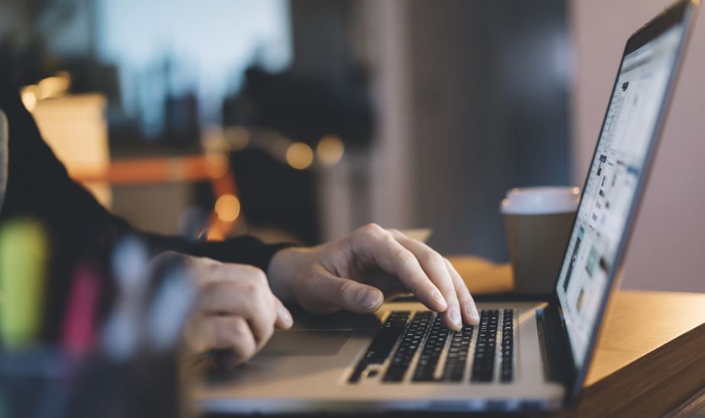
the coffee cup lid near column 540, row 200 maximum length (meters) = 0.076
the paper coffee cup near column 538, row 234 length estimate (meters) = 0.104
